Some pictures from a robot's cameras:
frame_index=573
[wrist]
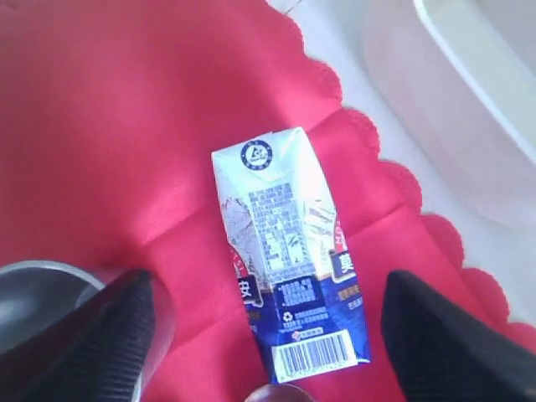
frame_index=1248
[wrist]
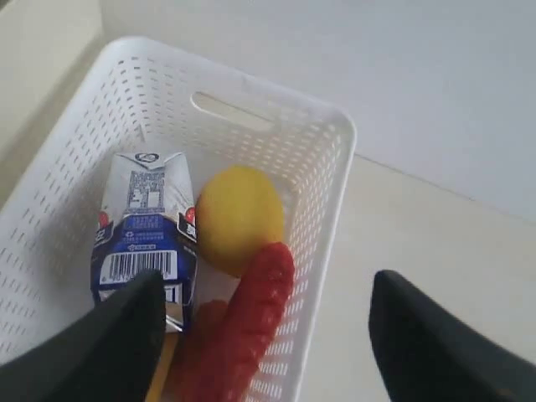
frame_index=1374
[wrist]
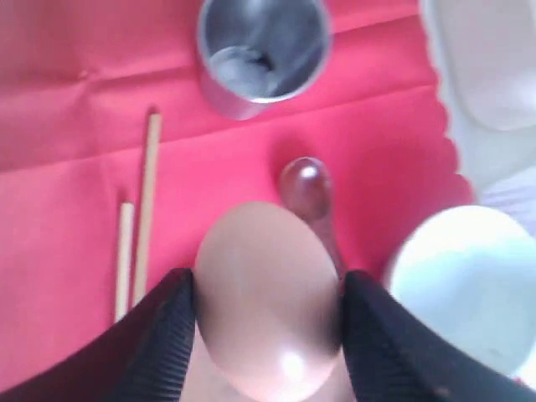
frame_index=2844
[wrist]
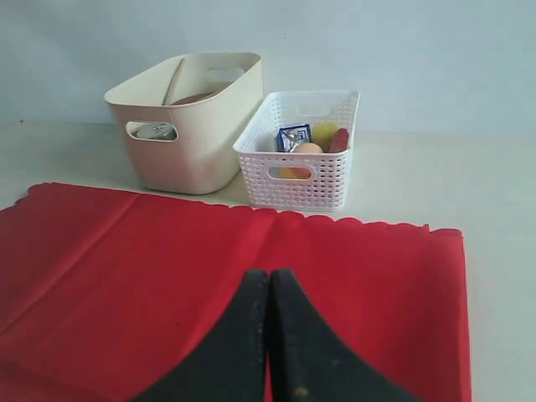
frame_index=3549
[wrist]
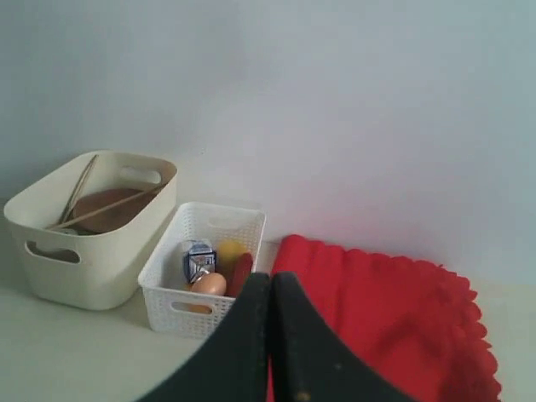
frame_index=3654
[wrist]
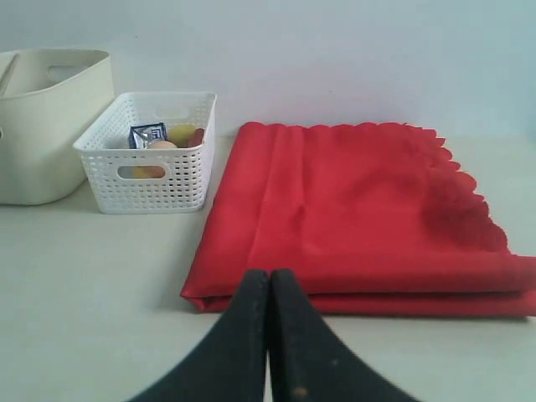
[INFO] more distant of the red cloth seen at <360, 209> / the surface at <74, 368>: The red cloth seen at <360, 209>
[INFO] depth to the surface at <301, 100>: 0.68 meters
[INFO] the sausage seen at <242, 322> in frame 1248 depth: 0.21 meters
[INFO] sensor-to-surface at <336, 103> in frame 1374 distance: 0.33 meters
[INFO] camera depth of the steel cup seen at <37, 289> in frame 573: 0.20 meters
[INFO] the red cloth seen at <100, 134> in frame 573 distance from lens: 0.23 meters
